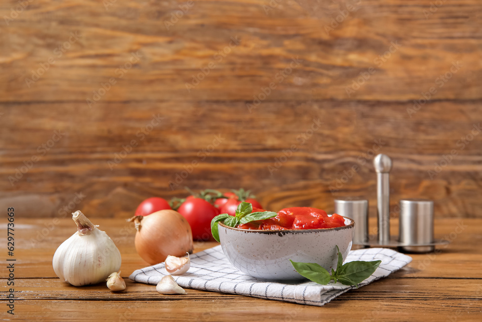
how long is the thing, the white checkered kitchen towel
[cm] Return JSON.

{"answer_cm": 27.5}

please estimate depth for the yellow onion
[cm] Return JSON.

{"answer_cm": 71.4}

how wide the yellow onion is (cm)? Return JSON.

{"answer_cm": 6.2}

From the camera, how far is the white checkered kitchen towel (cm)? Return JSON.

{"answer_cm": 61.6}

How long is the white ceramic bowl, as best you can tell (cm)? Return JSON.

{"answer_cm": 11.8}

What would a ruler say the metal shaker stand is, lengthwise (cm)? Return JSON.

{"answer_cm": 14.1}

